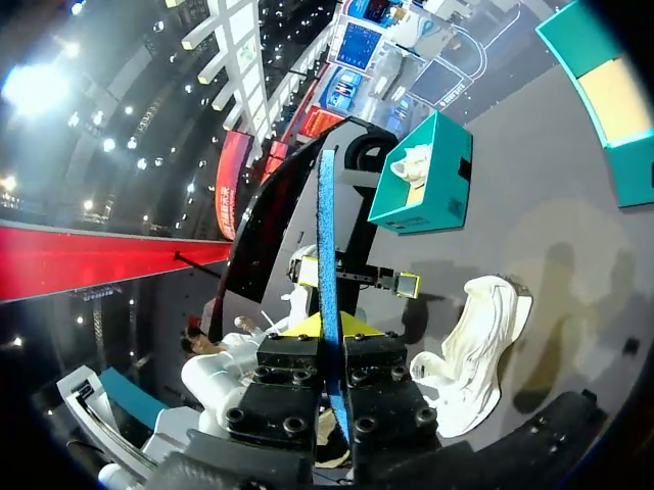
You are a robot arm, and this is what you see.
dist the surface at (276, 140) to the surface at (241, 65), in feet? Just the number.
9.7
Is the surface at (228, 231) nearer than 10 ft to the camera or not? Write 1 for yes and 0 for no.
0
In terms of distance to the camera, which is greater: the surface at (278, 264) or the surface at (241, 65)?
surface at (241, 65)
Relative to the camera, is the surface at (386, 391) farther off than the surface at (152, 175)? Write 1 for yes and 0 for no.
0
